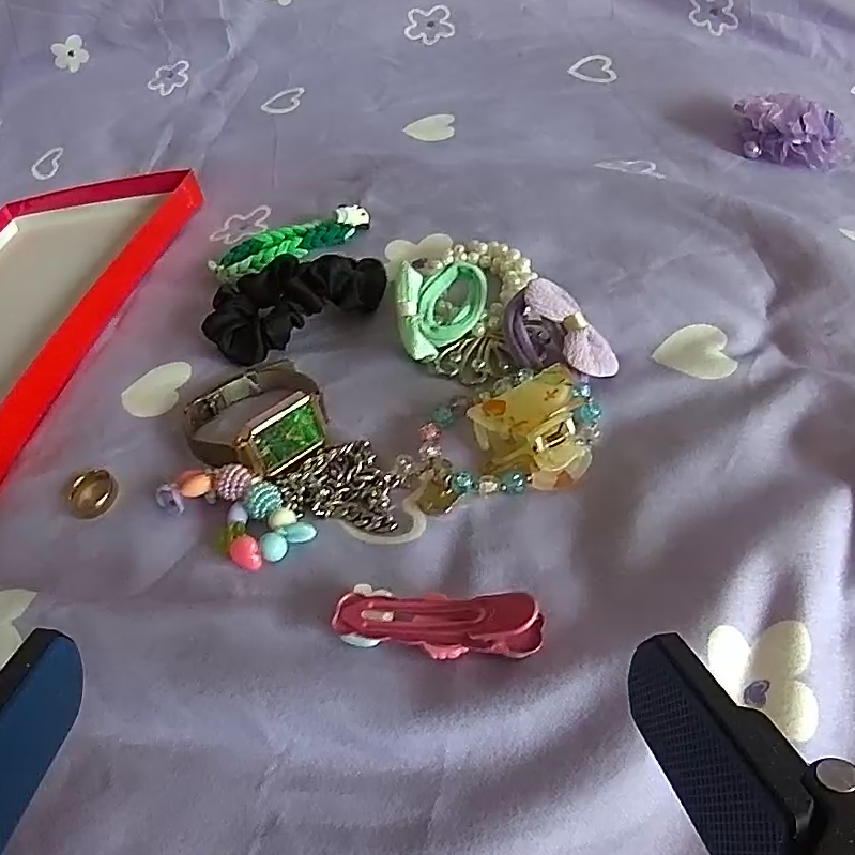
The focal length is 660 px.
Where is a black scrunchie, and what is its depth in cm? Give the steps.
Pixel: (262, 307)
Edge pixels: (207, 337), (379, 261)
Span in the image = √((379 − 207)² + (337 − 261)²) = 188 px
Real span ≈ 9.0 cm
Depth = focal length × real span ÷ span in the image = 660 × 9.0 ÷ 188 = 31.6 cm
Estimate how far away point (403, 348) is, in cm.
28.6
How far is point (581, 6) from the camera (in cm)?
43.7
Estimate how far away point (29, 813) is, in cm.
16.0
